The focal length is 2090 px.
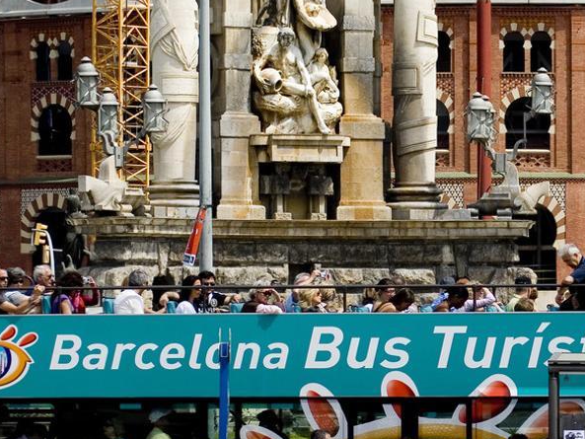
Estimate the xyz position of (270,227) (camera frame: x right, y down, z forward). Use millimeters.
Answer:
(-341, 124, 32933)

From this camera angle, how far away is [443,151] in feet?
248

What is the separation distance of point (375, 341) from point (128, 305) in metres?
2.73

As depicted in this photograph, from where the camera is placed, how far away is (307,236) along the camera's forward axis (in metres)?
32.8

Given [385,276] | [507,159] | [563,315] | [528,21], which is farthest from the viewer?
[528,21]

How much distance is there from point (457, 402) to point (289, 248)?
1202 centimetres

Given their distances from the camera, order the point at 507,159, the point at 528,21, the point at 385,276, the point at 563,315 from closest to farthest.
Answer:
the point at 563,315 < the point at 385,276 < the point at 507,159 < the point at 528,21

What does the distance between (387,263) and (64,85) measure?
48.2 meters

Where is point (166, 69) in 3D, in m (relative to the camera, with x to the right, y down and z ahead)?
(-2.03, -2.41, 33.75)

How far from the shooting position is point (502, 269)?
110ft

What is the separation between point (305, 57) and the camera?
111ft

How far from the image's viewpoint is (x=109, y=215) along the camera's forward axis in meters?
35.0

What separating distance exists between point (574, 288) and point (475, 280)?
11.0 metres

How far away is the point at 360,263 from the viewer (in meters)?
32.9

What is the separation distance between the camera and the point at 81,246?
3830 cm

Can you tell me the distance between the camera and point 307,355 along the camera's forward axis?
21.3 metres

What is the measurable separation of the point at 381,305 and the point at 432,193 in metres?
12.3

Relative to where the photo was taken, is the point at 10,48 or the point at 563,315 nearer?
the point at 563,315

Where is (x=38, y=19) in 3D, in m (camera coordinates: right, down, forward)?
(-9.61, -7.60, 79.87)

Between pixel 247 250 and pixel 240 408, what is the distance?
11564 mm

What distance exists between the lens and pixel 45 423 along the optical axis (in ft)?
72.2

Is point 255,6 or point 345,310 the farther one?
point 255,6

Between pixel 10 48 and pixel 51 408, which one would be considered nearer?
pixel 51 408
